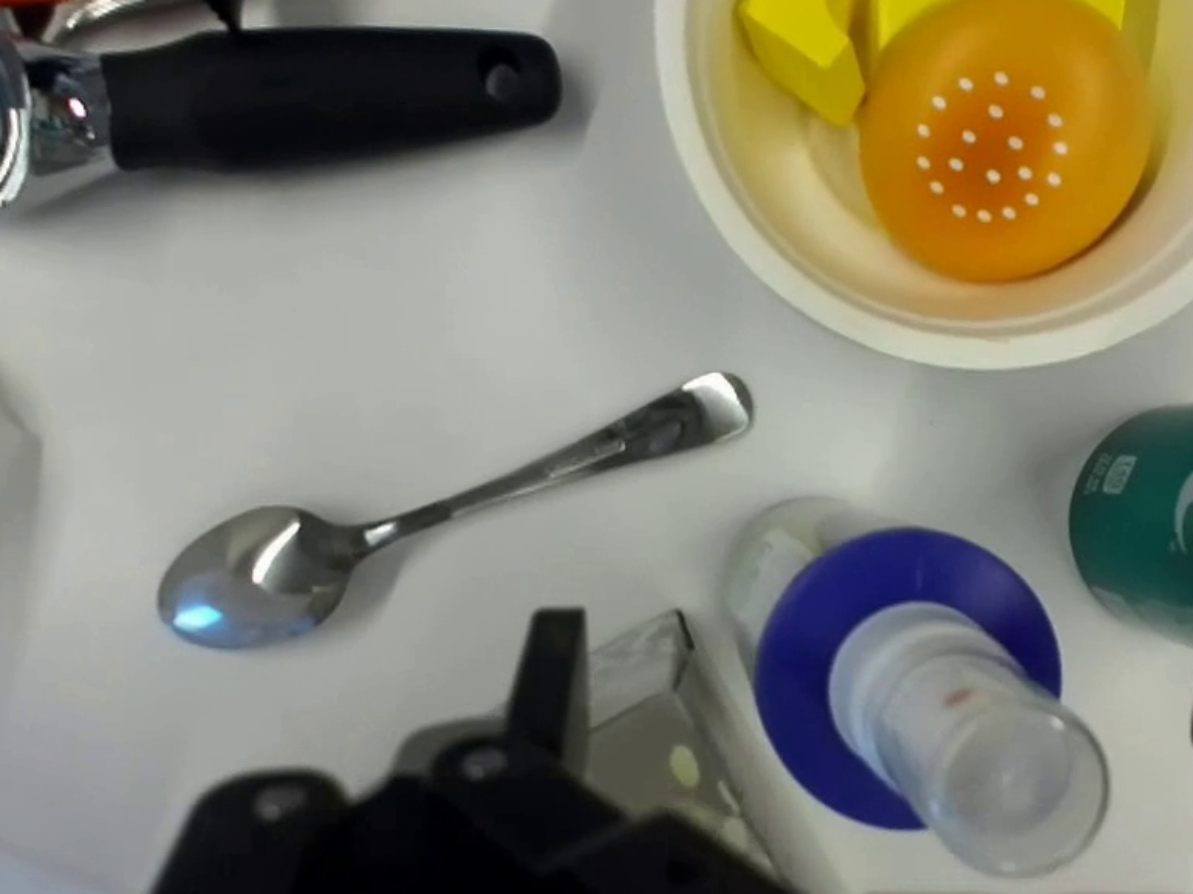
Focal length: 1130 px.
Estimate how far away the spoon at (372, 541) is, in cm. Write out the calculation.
Actual size ≈ 17.5 cm
Edges: (158, 609), (749, 424)
Size in the image = √((749 − 158)² + (609 − 424)²) = 619 px
Depth = focal length × actual size / size in the image = 1130 × 17.5 / 619 = 31.9 cm
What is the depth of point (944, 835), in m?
0.138
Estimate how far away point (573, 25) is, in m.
0.317
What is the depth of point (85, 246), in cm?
31.9
